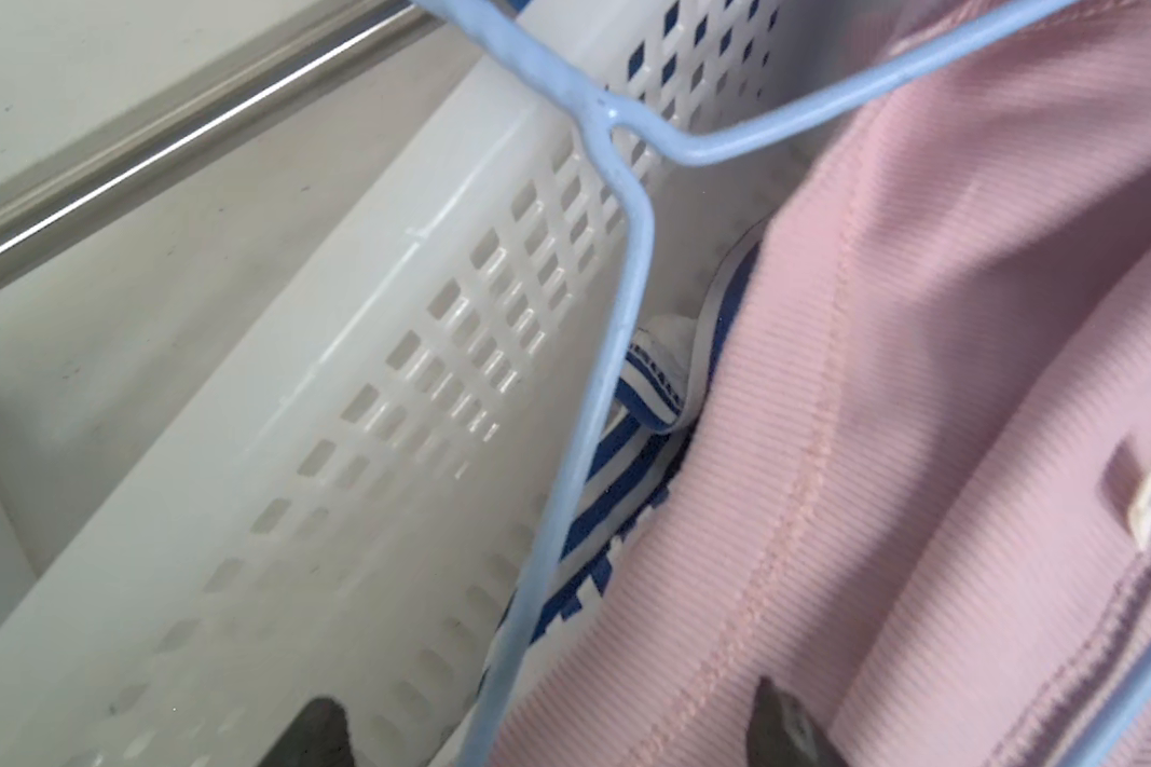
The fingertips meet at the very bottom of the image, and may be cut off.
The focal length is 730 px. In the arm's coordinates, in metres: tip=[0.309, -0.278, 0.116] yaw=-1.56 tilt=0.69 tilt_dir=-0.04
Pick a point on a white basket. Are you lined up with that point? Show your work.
White basket: at (299, 559)
Going straight down, the gripper lands at: (550, 676)
Offset right in the picture ≈ -0.043 m
Offset up in the picture ≈ 0.019 m
Picture right, in the arm's axes = (cos(yaw), sin(yaw)) = (cos(-1.56), sin(-1.56)) = (0.011, -1.000)
Picture up, in the arm's axes = (-sin(yaw), cos(yaw)) = (1.000, 0.011)
Move = offset right · picture right + offset up · picture up = -0.043 · (0.011, -1.000) + 0.019 · (1.000, 0.011) = (0.019, 0.043) m
New position = tip + move = (0.309, -0.278) + (0.019, 0.043) = (0.328, -0.235) m
Length of the move = √(0.019² + 0.043²) = 0.047 m
Lined up (within 0.02 m)? 0.047 ≥ 0.02, so no
